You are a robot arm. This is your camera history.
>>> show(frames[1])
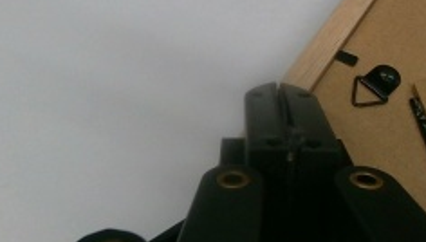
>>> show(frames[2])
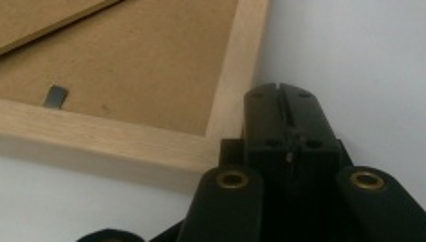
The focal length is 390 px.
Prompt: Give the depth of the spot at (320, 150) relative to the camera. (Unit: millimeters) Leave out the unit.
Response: 70

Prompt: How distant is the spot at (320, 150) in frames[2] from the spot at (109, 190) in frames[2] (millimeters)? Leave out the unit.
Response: 76

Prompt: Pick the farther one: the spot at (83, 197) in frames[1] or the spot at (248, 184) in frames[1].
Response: spot at (83, 197) in frames[1]

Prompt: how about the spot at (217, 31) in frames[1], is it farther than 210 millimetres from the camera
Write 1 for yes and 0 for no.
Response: 0

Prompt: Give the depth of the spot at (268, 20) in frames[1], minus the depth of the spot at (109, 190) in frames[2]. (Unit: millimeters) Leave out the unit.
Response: 46

